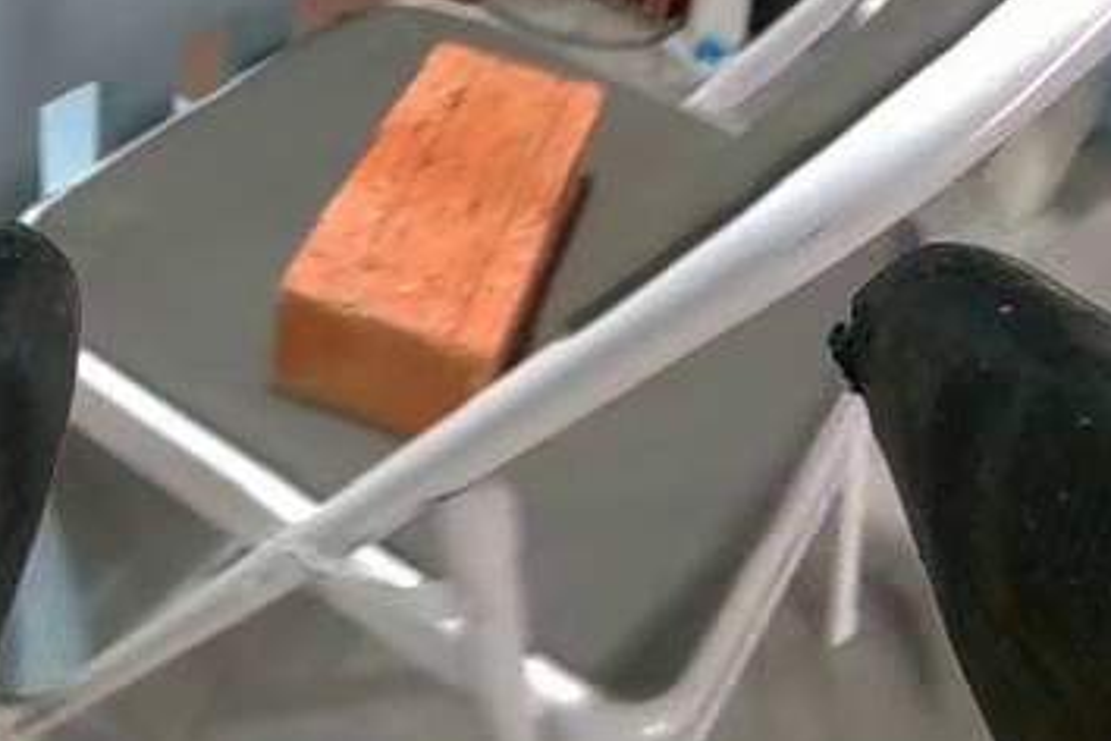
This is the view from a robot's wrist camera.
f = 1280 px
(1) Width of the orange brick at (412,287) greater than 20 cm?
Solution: No
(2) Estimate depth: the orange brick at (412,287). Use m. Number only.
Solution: 0.533
